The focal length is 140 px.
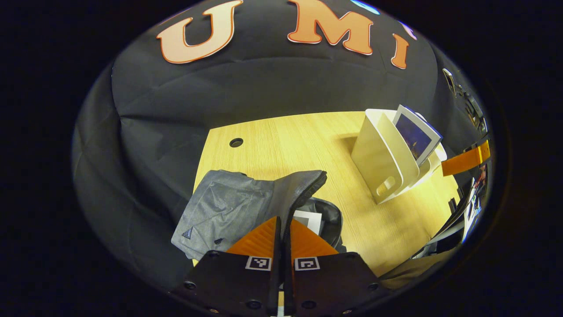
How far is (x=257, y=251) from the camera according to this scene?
78 millimetres

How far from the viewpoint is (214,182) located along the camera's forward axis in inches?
13.54

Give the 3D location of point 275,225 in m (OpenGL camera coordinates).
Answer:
(-0.005, -0.068, -0.120)

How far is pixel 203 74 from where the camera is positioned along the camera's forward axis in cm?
37.7

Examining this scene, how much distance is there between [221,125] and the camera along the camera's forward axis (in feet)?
2.049

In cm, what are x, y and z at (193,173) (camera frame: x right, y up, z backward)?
(-52.1, -8.0, -72.1)

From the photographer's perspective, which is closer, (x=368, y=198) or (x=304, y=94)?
(x=368, y=198)

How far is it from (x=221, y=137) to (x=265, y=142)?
224 mm

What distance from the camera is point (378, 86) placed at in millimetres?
520

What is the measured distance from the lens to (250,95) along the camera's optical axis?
52.1 cm

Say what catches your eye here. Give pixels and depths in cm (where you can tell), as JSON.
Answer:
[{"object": "bookshelf", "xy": [378, 163], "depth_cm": 33.6}, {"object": "white-bordered book", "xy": [308, 219]}, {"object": "grey schoolbag", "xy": [228, 207], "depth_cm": 31.6}, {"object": "blue book", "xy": [415, 136]}]

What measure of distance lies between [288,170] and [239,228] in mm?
259

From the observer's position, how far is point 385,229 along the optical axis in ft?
0.966

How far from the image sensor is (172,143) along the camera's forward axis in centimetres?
60.7

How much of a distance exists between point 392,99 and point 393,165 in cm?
71.6

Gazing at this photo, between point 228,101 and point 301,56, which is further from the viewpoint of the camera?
point 228,101

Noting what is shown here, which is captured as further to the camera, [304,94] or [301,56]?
[304,94]

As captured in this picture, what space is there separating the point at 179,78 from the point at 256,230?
0.629m
